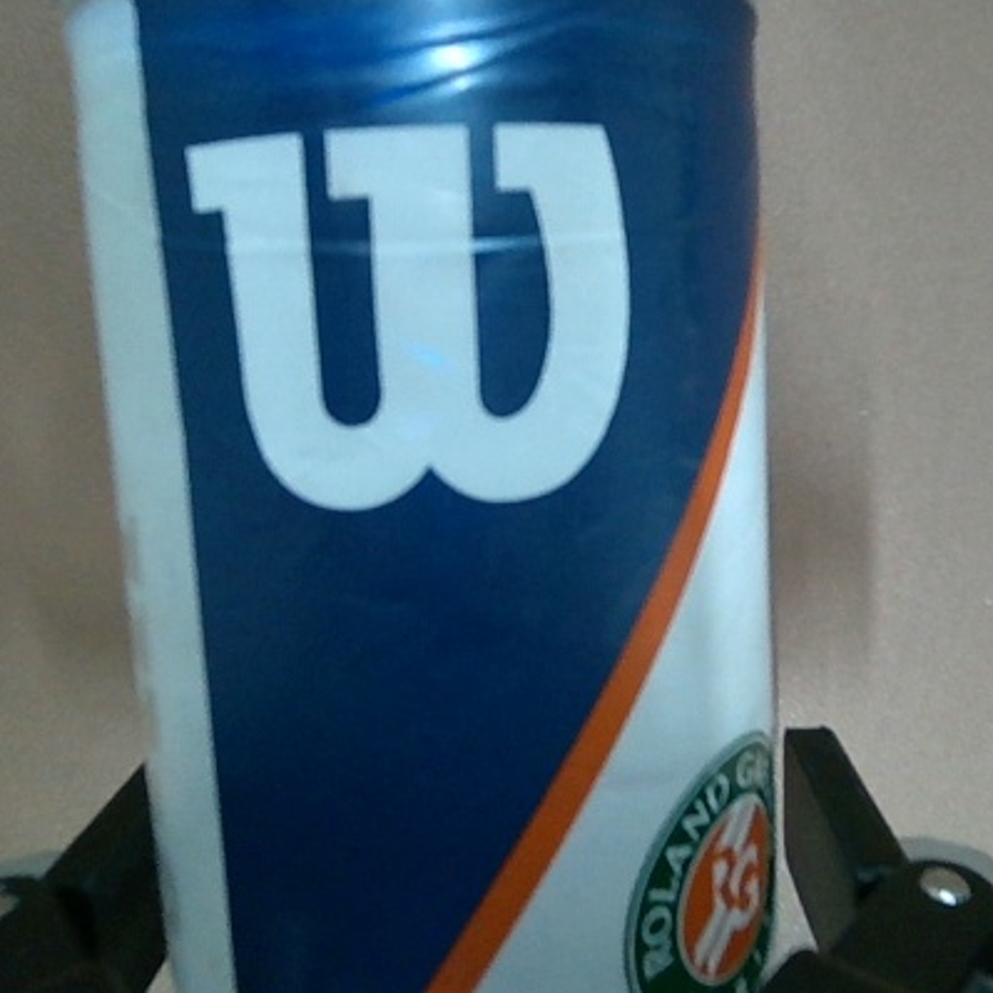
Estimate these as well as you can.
Query: Determine the displacement, expressed in the gripper frame, that brings the fingertips to the can near (419, 153). Reply in plain English.
Result: Your fingertips get to the can near (419, 153) if you move the hand 0.3 centimetres left, 9.0 centimetres up and 6.7 centimetres back.
